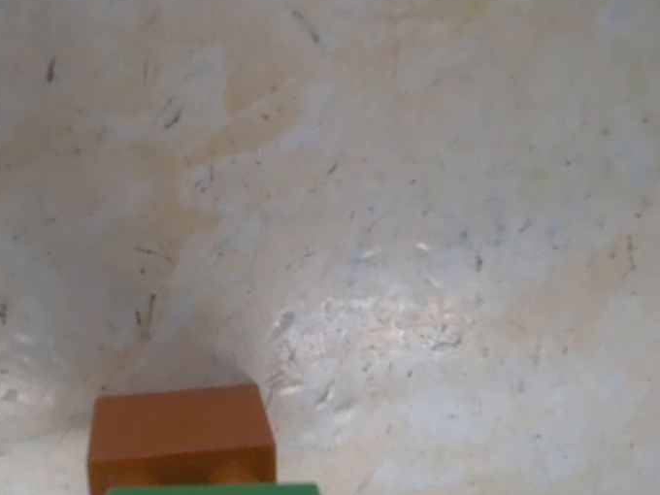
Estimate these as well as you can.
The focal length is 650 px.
Question: Let me check the distance from the spot at (326,404) to the spot at (2,429).
A) 12.3 centimeters
B) 6.1 centimeters
C) 8.6 centimeters
Answer: B) 6.1 centimeters

Question: Let me check the distance from the spot at (609,151) to the spot at (344,477).
A) 14.0 centimeters
B) 26.5 centimeters
C) 50.3 centimeters
D) 7.4 centimeters
Answer: D) 7.4 centimeters

Question: Let me check the distance from the spot at (432,370) to the spot at (626,49).
A) 6.1 centimeters
B) 10.3 centimeters
C) 3.6 centimeters
Answer: A) 6.1 centimeters

